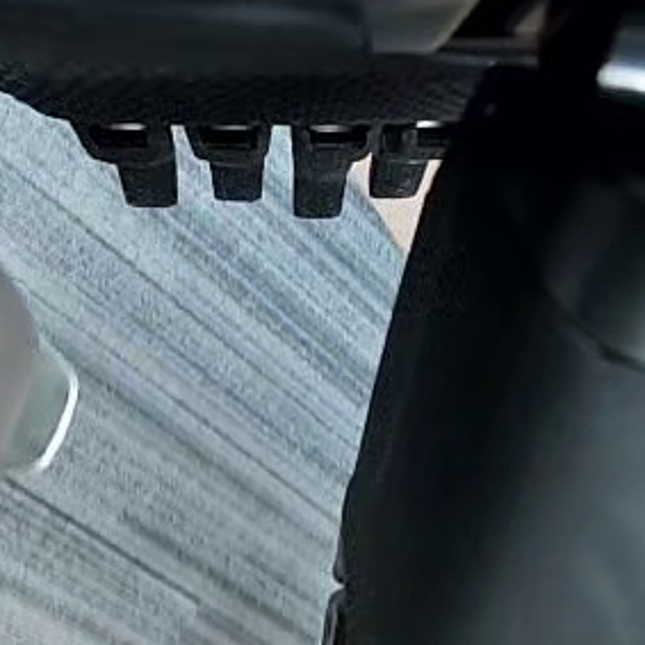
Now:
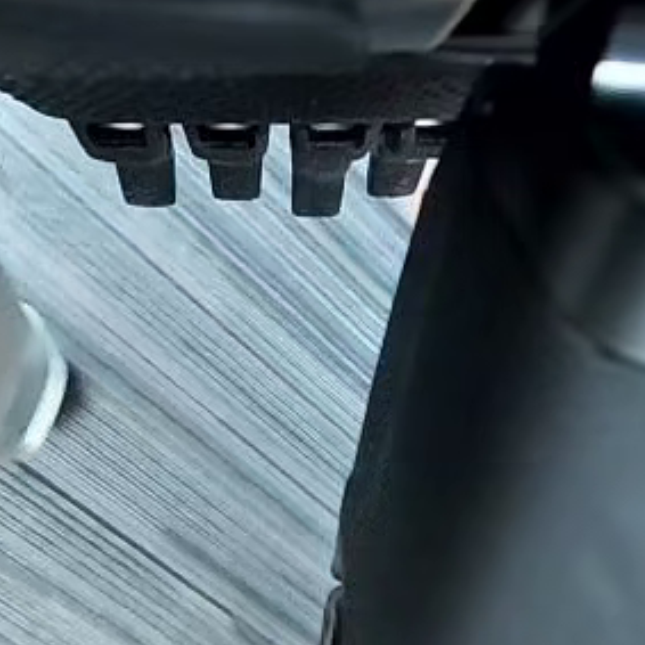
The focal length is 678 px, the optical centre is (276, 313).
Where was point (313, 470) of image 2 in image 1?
[276, 451]
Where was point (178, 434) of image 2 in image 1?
[137, 418]
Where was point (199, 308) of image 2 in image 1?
[155, 287]
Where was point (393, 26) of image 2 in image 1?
on the gripper
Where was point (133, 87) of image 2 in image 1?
on the gripper
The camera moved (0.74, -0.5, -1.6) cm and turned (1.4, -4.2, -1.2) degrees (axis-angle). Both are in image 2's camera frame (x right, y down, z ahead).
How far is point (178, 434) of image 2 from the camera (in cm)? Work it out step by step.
Match in image 1: (137, 418)
Lens distortion: small
With the camera's turn undone = (137, 418) rotated by (-1.4, 4.2, 1.2) degrees = (185, 431)
Parallax in x = 185 - 178 = 7 px, too small to triangulate
Depth: about 54.7 cm
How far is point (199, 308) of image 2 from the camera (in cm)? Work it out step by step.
Match in image 1: (155, 287)
Lens distortion: small
With the camera's turn undone = (155, 287) rotated by (-1.4, 4.2, 1.2) degrees = (206, 302)
Parallax in x = 206 - 199 = 7 px, too small to triangulate
Depth: about 55.8 cm
